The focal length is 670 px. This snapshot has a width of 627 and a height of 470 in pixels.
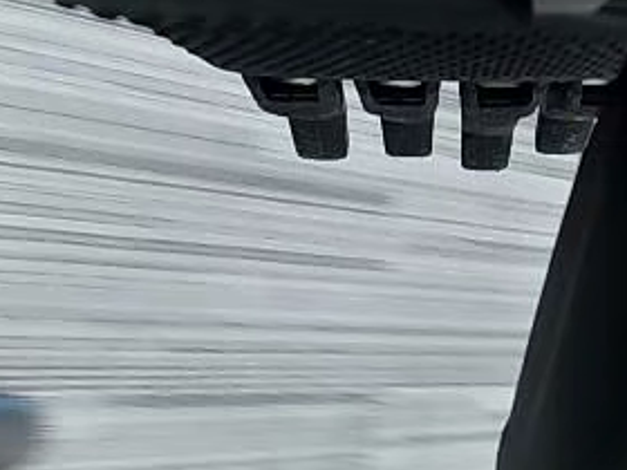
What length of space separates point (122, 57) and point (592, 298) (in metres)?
0.619

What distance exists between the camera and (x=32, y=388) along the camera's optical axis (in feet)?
1.884

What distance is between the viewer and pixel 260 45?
0.237 ft

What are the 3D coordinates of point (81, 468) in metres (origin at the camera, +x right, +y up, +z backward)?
(-0.182, -0.189, -0.577)

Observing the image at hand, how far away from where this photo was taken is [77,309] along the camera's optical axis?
589 millimetres

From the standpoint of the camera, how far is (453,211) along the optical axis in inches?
28.23

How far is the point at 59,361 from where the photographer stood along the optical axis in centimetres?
58.2

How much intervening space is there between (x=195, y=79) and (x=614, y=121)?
617 mm

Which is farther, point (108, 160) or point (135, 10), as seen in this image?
point (108, 160)

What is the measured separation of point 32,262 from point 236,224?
0.161 metres

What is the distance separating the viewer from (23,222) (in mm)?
585

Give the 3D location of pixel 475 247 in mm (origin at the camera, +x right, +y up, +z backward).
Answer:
(179, -12, -721)

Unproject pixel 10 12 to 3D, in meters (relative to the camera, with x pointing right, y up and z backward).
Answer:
(-0.234, 0.176, -0.601)

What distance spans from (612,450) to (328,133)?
0.121 meters

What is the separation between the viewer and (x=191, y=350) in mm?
612

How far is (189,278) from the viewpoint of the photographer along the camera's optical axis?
61.8cm

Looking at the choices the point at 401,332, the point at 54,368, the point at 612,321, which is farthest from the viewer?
the point at 401,332

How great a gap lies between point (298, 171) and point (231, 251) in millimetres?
102

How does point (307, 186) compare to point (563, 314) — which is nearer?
point (563, 314)

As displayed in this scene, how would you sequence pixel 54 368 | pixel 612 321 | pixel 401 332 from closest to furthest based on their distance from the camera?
pixel 612 321, pixel 54 368, pixel 401 332

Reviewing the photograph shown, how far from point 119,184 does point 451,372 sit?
0.367 meters

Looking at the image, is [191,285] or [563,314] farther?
[191,285]

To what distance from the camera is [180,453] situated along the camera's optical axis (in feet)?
1.971
